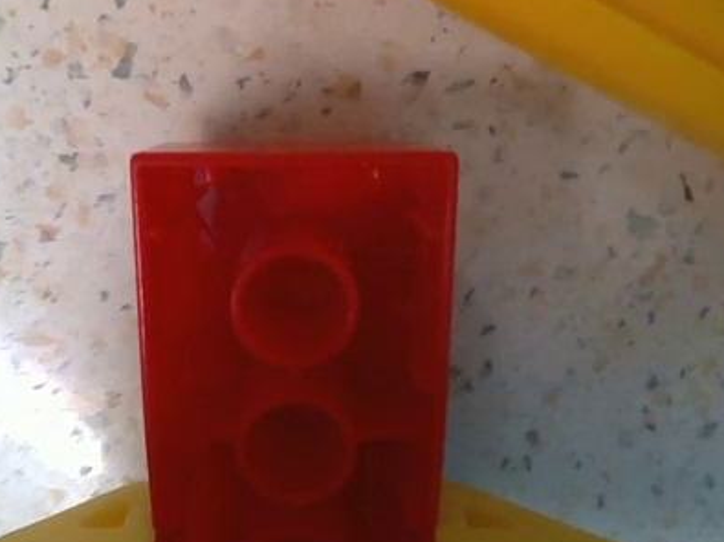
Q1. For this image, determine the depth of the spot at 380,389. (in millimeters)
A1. 72 mm.

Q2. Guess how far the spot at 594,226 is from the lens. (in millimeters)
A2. 98 mm.

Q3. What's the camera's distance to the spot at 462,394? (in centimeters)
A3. 10.3 cm.

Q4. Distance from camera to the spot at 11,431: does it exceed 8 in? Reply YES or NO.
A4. NO.

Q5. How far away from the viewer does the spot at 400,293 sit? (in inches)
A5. 2.8 in.

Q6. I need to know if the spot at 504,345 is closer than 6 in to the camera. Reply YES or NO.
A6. YES.

